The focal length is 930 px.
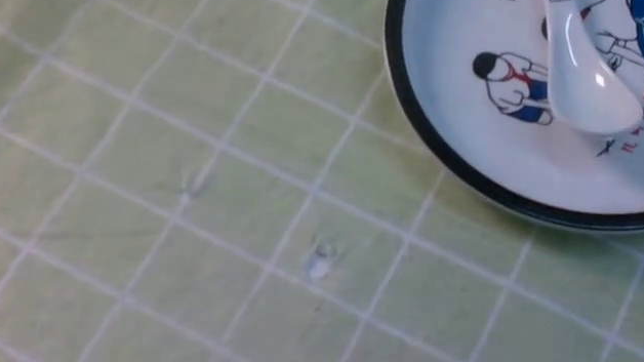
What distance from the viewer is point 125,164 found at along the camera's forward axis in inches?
16.86

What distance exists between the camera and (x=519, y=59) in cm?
42.5

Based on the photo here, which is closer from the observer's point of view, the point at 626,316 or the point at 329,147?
the point at 626,316

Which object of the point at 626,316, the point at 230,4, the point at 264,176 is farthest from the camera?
the point at 230,4

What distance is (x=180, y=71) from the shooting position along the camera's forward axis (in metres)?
0.444

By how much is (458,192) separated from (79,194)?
16.7cm

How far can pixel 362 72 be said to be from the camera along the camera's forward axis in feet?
1.428

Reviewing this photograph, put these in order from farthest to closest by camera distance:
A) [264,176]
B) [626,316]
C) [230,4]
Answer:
[230,4], [264,176], [626,316]

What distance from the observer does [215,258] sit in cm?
40.8

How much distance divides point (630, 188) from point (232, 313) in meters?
0.179

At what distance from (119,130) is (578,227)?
210mm

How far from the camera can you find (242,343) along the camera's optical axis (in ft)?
1.290

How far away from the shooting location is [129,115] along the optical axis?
43.7cm

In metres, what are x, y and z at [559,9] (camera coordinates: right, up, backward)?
(0.110, 0.080, -0.423)

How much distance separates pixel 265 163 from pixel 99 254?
0.262 ft

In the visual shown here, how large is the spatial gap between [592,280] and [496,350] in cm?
5.1

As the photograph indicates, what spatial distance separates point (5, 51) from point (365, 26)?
169mm

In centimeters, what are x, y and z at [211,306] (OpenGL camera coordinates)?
(-4.6, -5.3, -40.0)

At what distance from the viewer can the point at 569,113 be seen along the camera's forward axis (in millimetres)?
394

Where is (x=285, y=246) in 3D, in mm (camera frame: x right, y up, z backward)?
(-16, -28, -407)

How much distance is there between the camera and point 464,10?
0.438m

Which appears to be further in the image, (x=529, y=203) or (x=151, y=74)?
(x=151, y=74)
